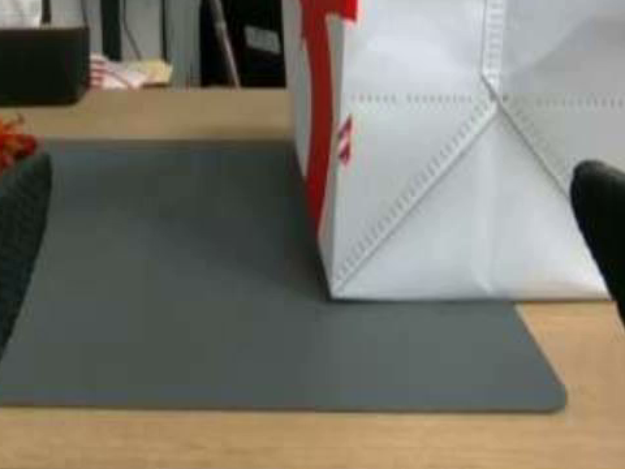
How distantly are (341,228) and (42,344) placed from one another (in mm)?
179

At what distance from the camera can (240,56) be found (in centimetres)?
300.4

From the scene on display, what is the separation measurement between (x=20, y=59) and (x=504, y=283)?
0.647 meters

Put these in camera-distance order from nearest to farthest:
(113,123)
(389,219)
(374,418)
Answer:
(374,418) < (389,219) < (113,123)

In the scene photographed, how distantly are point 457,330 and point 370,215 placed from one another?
0.069m

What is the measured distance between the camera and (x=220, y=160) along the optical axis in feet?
2.075

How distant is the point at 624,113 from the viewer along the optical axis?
0.383m

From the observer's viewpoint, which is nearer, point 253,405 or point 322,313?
point 253,405

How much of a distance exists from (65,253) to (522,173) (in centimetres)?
31.0

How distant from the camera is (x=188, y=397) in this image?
0.318 m

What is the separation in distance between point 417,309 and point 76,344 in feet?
0.660

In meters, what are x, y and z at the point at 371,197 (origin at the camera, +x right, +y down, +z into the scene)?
(0.034, -0.017, 0.382)

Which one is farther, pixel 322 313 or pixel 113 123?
pixel 113 123

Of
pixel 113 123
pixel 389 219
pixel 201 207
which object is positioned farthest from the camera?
pixel 113 123

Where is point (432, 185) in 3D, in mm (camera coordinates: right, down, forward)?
(71, -23, 387)

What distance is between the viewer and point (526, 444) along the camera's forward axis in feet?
0.989

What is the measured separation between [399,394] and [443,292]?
3.65 inches

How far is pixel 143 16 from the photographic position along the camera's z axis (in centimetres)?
190.2

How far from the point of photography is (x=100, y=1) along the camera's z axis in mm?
1472

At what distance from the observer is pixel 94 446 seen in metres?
0.288

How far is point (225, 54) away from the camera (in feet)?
9.181

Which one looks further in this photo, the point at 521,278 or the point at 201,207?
the point at 201,207

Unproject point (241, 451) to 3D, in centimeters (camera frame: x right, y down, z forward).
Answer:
(-3.2, 7.2, 28.9)
